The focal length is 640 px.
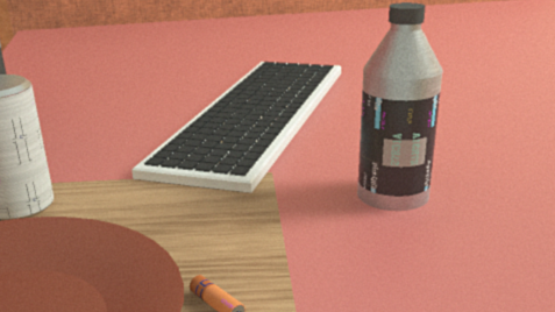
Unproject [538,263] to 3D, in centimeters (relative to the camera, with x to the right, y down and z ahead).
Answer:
(20.6, 8.5, 50.7)

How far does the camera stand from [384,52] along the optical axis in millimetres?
556

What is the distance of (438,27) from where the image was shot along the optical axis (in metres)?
1.309

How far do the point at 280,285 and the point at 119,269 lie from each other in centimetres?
12.6

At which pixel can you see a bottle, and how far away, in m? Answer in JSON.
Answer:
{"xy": [399, 114], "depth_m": 0.556}

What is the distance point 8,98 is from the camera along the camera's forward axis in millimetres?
545

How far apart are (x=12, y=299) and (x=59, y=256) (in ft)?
0.186

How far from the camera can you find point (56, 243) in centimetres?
52.0

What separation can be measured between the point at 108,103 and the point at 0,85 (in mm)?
346

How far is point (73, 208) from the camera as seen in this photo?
0.605 meters

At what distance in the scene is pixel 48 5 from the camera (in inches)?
53.57

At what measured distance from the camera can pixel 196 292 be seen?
0.463 metres

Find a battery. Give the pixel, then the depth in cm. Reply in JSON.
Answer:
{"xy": [218, 298], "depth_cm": 44.6}

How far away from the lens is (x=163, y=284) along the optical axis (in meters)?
0.453

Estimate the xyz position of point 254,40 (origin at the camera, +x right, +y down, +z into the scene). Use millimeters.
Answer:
(-45, -219, 1241)
